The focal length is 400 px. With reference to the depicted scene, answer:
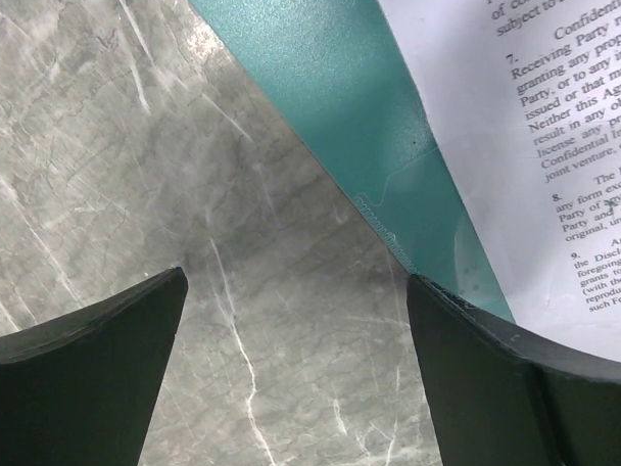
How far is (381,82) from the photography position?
4.59 inches

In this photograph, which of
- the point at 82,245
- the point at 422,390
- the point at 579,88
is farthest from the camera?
the point at 422,390

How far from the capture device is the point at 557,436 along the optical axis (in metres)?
0.060

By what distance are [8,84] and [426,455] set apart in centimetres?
24.0

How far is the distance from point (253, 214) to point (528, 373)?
3.91 inches

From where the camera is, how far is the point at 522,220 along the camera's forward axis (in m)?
0.134

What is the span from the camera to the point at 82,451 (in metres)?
0.085

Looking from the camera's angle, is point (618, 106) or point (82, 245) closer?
point (618, 106)

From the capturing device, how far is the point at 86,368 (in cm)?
8.6

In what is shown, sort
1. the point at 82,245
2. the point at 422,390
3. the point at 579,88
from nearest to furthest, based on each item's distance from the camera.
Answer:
the point at 579,88, the point at 82,245, the point at 422,390

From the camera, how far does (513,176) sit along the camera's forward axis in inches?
4.99

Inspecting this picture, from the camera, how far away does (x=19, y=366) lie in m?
0.067

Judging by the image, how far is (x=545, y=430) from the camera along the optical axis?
0.204 ft

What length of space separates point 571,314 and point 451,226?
0.063 m

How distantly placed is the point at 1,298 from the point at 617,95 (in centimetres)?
24.1

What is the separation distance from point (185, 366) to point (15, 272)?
82mm

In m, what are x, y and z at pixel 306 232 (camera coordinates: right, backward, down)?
(-0.001, -0.145, 0.000)

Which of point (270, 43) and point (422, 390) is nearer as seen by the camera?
point (270, 43)

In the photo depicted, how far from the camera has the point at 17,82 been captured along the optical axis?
0.414 ft

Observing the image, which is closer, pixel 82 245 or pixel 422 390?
pixel 82 245

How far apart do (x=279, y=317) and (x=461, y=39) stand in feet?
0.387

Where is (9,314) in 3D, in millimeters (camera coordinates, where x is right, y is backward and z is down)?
(-136, -179, 37)

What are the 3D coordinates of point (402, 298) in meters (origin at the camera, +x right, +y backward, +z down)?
(0.036, -0.156, 0.026)
